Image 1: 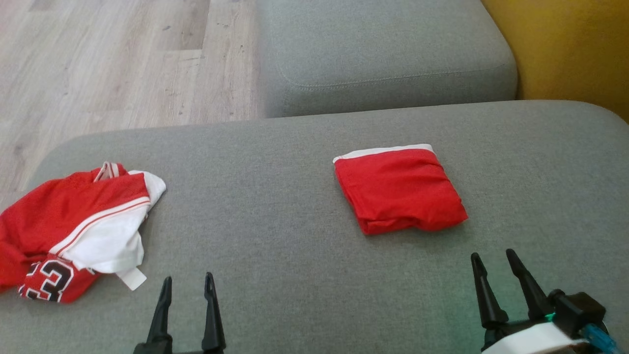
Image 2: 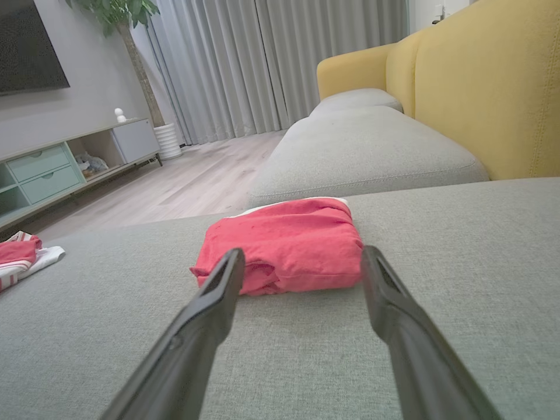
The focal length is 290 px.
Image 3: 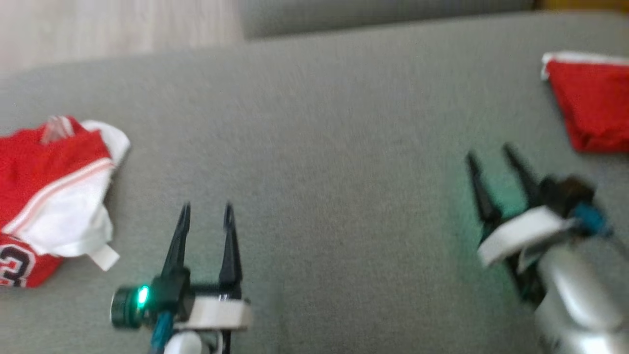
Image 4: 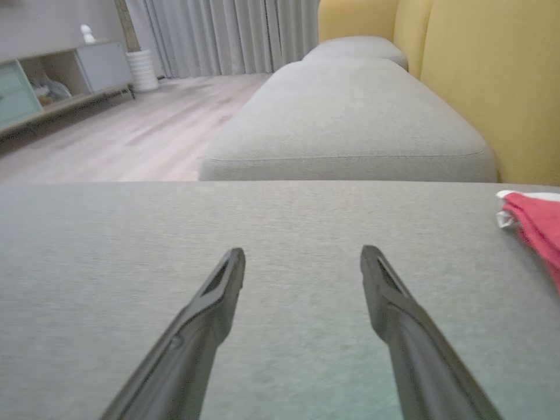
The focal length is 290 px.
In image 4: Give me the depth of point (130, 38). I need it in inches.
117.9 inches, roughly.
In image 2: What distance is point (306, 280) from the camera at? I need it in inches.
About 8.7 inches from the camera.
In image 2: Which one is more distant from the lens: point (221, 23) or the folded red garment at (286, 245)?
Point (221, 23) is deeper.
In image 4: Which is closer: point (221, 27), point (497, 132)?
Point (497, 132) is nearer.
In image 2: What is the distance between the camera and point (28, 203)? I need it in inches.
75.0 inches, roughly.
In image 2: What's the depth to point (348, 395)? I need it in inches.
Roughly 6.7 inches from the viewpoint.
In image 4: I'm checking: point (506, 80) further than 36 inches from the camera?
No.
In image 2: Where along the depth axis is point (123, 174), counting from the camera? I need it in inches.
Looks like 123.2 inches.
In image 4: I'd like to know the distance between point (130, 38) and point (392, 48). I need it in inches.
It's about 103.0 inches.
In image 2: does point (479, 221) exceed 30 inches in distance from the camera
No.
